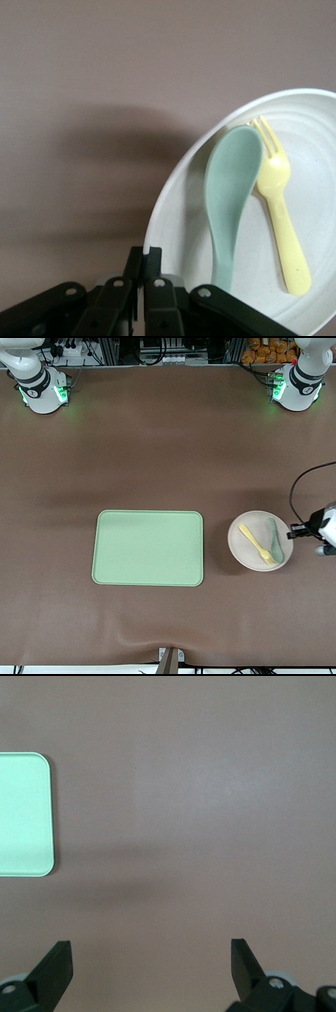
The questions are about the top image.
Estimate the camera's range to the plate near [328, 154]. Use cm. 18.4 cm
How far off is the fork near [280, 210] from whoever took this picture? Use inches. 7.0 in
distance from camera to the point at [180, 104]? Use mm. 285 mm
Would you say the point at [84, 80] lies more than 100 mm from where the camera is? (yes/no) yes
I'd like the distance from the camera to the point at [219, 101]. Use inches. 11.8 in
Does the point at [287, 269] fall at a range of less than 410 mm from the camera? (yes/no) yes
